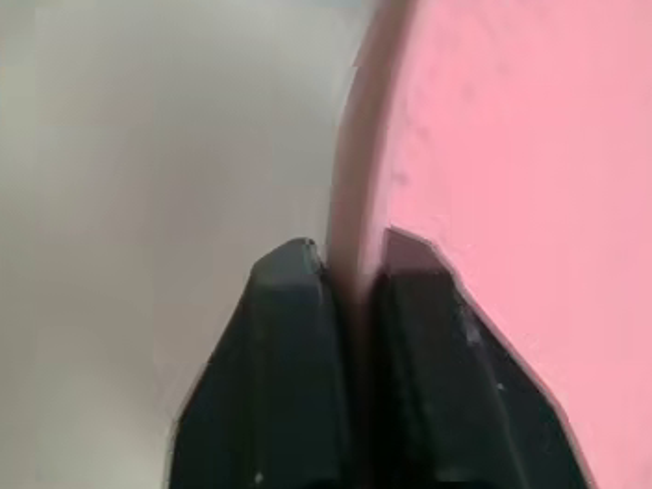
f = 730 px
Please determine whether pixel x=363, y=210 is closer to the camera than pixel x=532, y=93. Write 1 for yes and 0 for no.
1
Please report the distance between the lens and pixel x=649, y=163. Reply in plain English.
Roughly 6.5 inches.
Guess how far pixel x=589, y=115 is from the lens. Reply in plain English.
5.9 inches from the camera.
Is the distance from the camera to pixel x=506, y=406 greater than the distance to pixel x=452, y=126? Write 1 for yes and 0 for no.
0
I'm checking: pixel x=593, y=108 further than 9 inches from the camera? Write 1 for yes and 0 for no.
0
